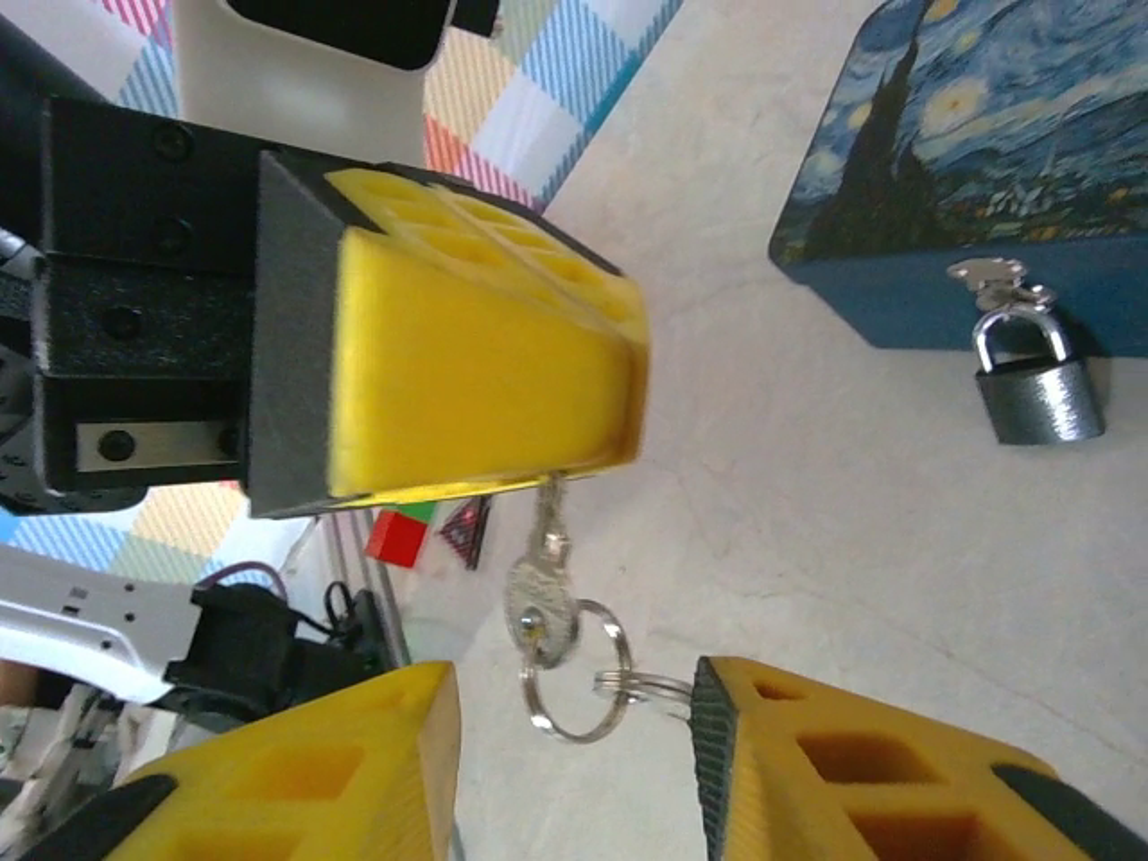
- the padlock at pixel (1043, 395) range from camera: 23 cm
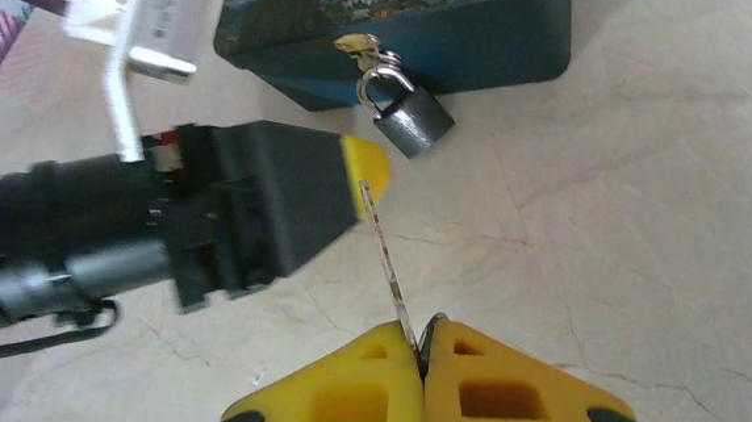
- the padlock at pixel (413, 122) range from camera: 26 cm
